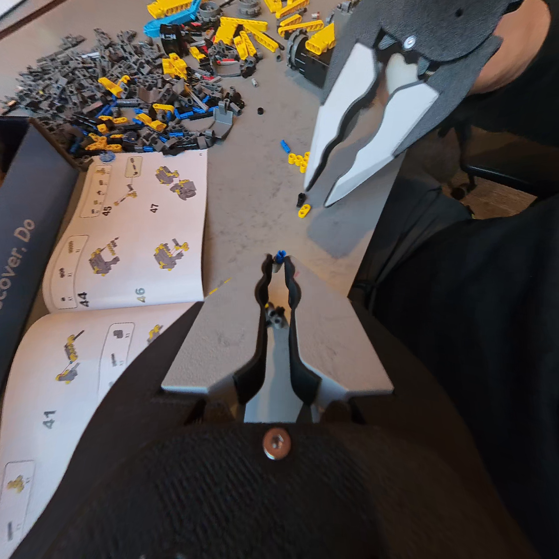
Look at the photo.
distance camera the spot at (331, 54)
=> The depth is 0.283 m.
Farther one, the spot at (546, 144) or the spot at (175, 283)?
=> I think the spot at (546, 144).
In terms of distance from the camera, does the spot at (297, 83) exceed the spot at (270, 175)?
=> yes
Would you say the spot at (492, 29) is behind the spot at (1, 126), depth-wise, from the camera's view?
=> no
